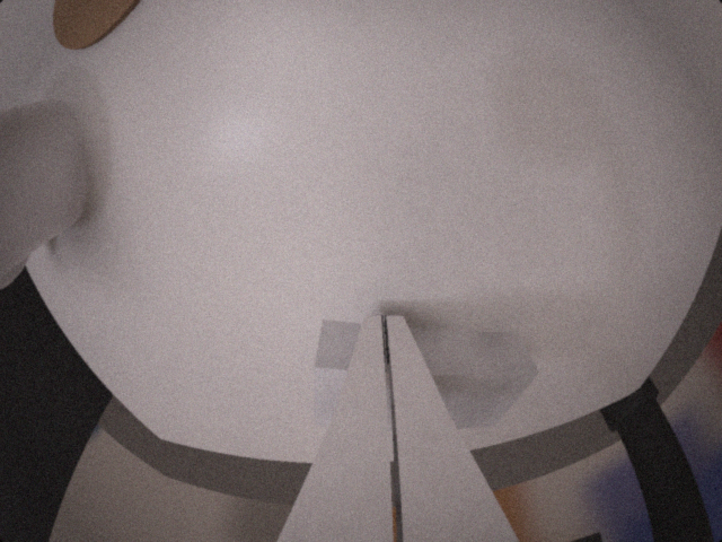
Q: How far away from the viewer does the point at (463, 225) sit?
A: Estimated at 107 mm.
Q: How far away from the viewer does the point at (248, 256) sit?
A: Estimated at 115 mm.
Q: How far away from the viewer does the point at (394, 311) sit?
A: Estimated at 130 mm.
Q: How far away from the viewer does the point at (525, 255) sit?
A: Estimated at 114 mm.
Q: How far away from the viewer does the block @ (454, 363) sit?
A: Estimated at 117 mm.
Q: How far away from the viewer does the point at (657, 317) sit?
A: Estimated at 141 mm.
